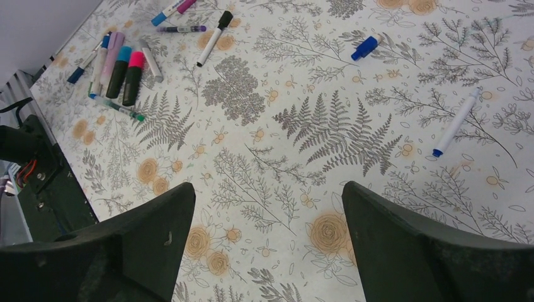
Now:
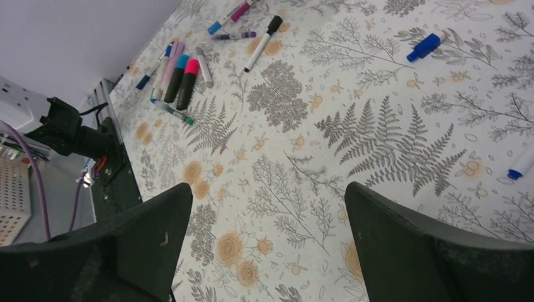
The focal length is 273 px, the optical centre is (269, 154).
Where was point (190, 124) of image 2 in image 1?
[140, 121]
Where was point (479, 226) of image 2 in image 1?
[415, 196]
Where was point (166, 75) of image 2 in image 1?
[106, 68]
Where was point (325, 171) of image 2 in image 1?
[286, 160]
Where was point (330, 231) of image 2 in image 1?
[294, 213]
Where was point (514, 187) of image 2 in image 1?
[437, 162]
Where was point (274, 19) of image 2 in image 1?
[225, 14]
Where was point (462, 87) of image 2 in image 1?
[396, 83]
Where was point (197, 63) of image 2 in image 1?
[142, 56]
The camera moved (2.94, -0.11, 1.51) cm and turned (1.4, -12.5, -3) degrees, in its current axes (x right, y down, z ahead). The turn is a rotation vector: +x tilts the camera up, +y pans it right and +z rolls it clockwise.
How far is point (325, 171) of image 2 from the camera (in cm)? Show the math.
Same point in image 1: (286, 160)
Lens distortion: small
With the camera's turn undone = (286, 160) rotated by (-1.4, 12.5, 3) degrees = (347, 170)
Disparity in x = 347 − 325 = 22 px
Pixels from centre = 347 − 269 = 78 px
Depth = (focal length × move right − pixels from centre × move ahead) / disparity = (273 × 2.94 − 78 × 1.51) / 22 = (802.62 − 117.78) / 22 = 684.84 / 22 = 31.1 cm
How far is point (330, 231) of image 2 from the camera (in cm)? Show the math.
Same point in image 1: (294, 213)
Lens distortion: small
With the camera's turn undone = (294, 213) rotated by (-1.4, 12.5, 3) degrees = (353, 226)
Disparity in x = 353 − 330 = 23 px
Pixels from centre = 353 − 269 = 84 px
Depth = (focal length × move right − pixels from centre × move ahead) / disparity = (273 × 2.94 − 84 × 1.51) / 23 = (802.62 − 126.84) / 23 = 675.78 / 23 = 29.4 cm
